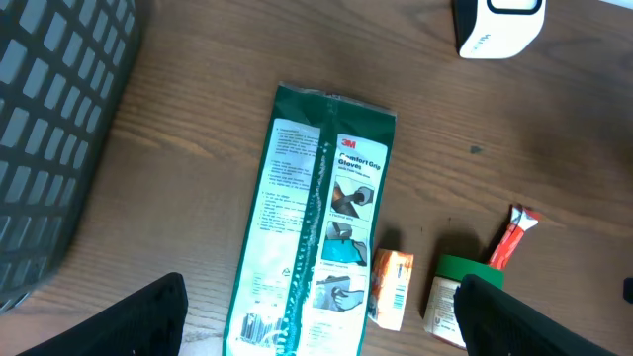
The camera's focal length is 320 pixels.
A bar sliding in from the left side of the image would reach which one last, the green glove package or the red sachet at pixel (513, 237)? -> The red sachet.
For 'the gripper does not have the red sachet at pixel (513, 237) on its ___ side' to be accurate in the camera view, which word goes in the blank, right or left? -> Left.
